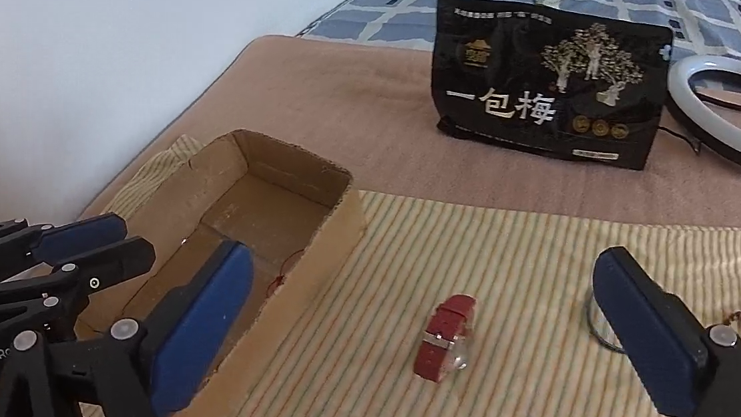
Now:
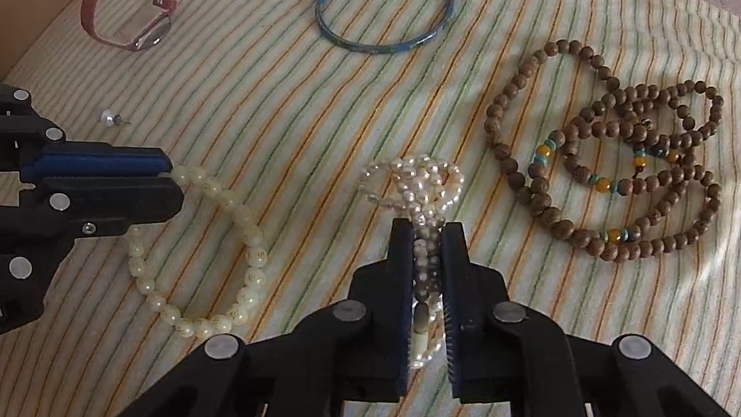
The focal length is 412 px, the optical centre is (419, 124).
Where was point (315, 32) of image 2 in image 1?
[596, 343]
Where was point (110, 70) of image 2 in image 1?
[430, 392]
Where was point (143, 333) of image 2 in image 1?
out of view
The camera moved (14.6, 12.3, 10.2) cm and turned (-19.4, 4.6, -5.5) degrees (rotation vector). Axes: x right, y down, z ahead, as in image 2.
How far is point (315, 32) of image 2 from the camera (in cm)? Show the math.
Match in image 1: (596, 343)
Lens distortion: too large to triangulate
Estimated depth ≈ 19.6 cm
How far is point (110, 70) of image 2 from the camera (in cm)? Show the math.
Match in image 1: (430, 392)
Lens distortion: too large to triangulate
Estimated depth ≈ 18.2 cm
